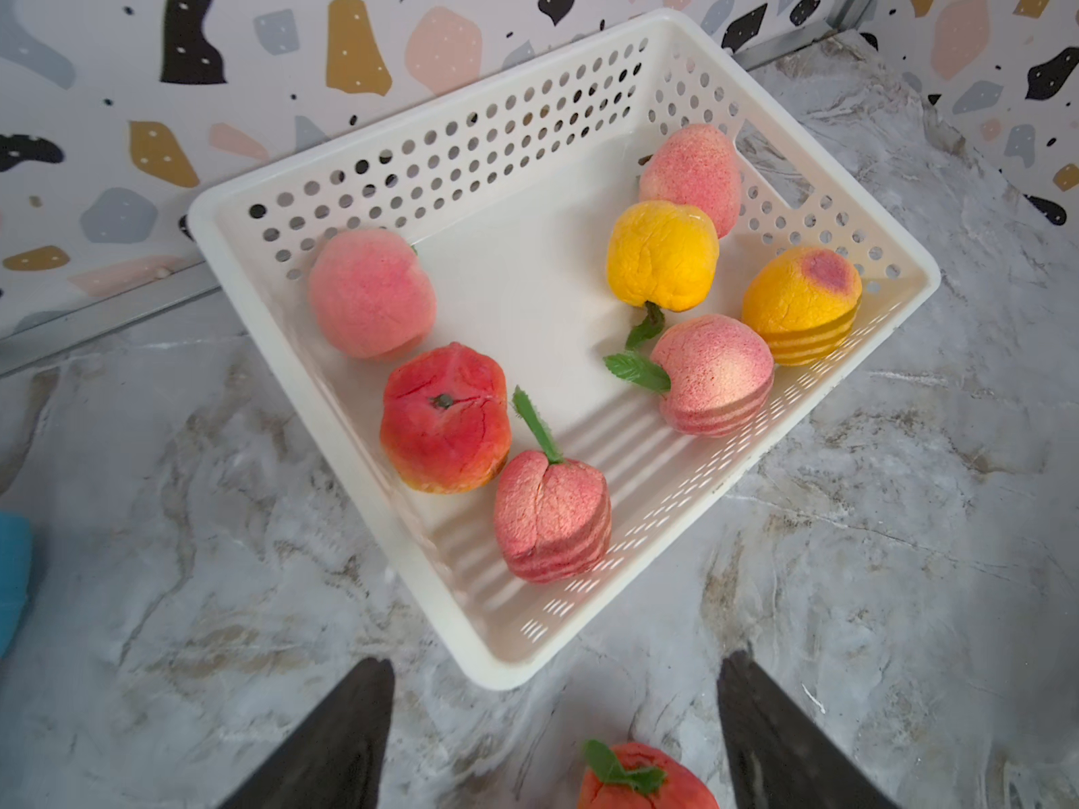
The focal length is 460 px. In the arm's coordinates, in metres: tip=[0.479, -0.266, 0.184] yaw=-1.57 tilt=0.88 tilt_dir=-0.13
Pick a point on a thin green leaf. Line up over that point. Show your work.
Thin green leaf: at (637, 369)
Spot straight below the gripper: (521, 657)
Error right in the image ≈ 0.073 m
Error up in the image ≈ 0.150 m
Image right, in the arm's axes = (cos(yaw), sin(yaw)) = (cos(-1.57), sin(-1.57)) = (0.001, -1.000)
Image up, in the arm's axes = (-sin(yaw), cos(yaw)) = (1.000, 0.001)
Move = error right × image right + error up × image up = 0.073 × (0.001, -1.000) + 0.150 × (1.000, 0.001) = (0.150, -0.073) m
Target = tip + move = (0.479, -0.266) + (0.150, -0.073) = (0.629, -0.339) m
Length of the move = √(0.150² + (-0.073)²) = 0.167 m
Lined up before moving (within 0.02 m)? 0.167 ≥ 0.02, so no
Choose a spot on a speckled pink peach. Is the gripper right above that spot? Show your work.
Speckled pink peach: at (691, 172)
Spot straight below the gripper: (521, 657)
Error right in the image ≈ 0.103 m
Error up in the image ≈ 0.263 m
Image right, in the arm's axes = (cos(yaw), sin(yaw)) = (cos(-1.57), sin(-1.57)) = (0.001, -1.000)
Image up, in the arm's axes = (-sin(yaw), cos(yaw)) = (1.000, 0.001)
Move = error right × image right + error up × image up = 0.103 × (0.001, -1.000) + 0.263 × (1.000, 0.001) = (0.263, -0.103) m
Target = tip + move = (0.479, -0.266) + (0.263, -0.103) = (0.742, -0.369) m
Length of the move = √(0.263² + (-0.103)²) = 0.282 m
Lined up (within 0.02 m)? 0.282 ≥ 0.02, so no
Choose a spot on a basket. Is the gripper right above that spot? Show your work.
Basket: at (498, 172)
Spot straight below the gripper: (521, 657)
Error right in the image ≈ -0.021 m
Error up in the image ≈ 0.286 m
Image right, in the arm's axes = (cos(yaw), sin(yaw)) = (cos(-1.57), sin(-1.57)) = (0.001, -1.000)
Image up, in the arm's axes = (-sin(yaw), cos(yaw)) = (1.000, 0.001)
Move = error right × image right + error up × image up = -0.021 × (0.001, -1.000) + 0.286 × (1.000, 0.001) = (0.286, 0.021) m
Target = tip + move = (0.479, -0.266) + (0.286, 0.021) = (0.765, -0.245) m
Length of the move = √(0.286² + 0.021²) = 0.287 m
Lined up (within 0.02 m)? 0.287 ≥ 0.02, so no
